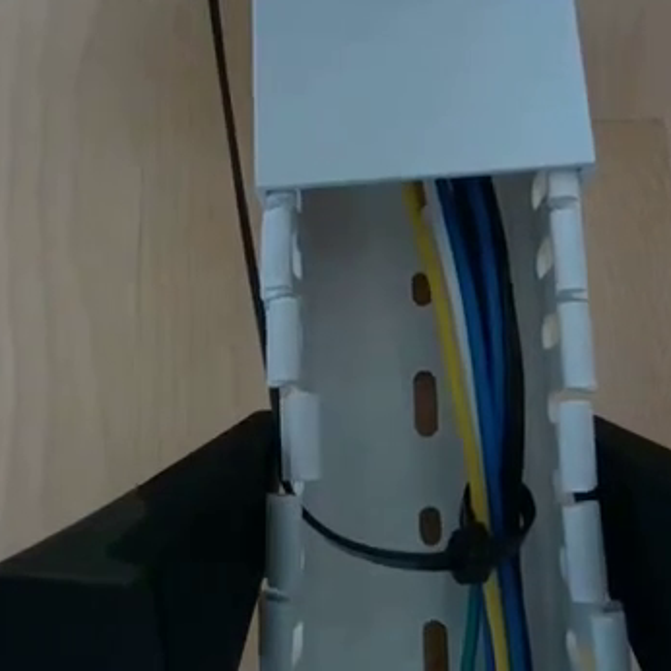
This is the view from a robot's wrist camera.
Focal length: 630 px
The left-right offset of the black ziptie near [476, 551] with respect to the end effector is 7 millimetres to the right.
